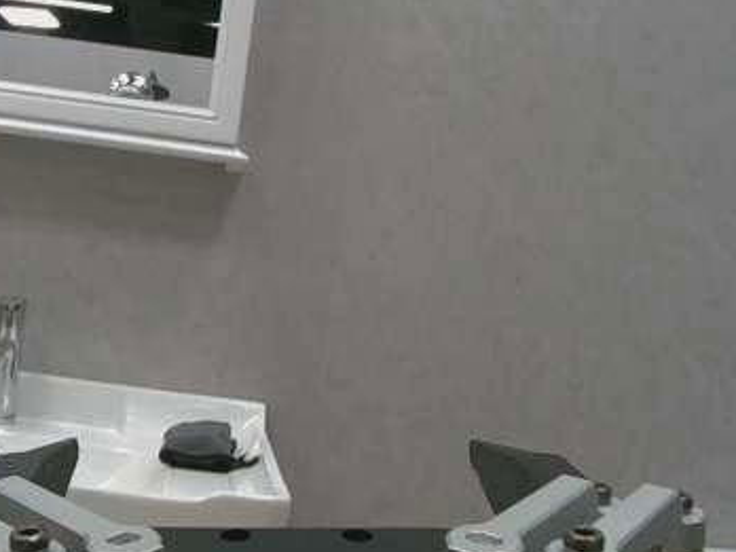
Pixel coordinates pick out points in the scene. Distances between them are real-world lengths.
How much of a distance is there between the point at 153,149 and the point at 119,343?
32.0 cm

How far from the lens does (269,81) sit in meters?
1.296

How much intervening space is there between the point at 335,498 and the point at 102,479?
16.73 inches

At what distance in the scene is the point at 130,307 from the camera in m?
1.265

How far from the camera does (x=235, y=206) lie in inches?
50.88

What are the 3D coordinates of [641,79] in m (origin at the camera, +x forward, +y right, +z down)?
(1.396, 0.431, -0.315)

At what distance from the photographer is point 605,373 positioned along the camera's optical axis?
140.1 centimetres

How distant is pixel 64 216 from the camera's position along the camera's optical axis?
48.92 inches

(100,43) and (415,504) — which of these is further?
(415,504)

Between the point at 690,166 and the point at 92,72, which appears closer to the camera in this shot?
the point at 92,72

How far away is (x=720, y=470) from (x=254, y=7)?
1.042 m

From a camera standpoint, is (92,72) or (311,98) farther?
(311,98)

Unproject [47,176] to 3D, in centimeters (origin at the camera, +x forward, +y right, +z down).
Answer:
(123.6, -50.0, -15.6)

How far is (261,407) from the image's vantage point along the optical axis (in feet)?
4.241

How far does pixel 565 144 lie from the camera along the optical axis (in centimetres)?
138.0

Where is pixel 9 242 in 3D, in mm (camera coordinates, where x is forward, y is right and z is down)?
(1227, -559, -53)

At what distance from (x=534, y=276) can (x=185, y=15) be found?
0.682m

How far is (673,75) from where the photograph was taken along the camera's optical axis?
1.404 metres

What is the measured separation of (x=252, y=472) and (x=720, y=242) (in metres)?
0.857

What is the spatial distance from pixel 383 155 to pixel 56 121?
50.9 centimetres

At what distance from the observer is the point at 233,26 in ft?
3.911
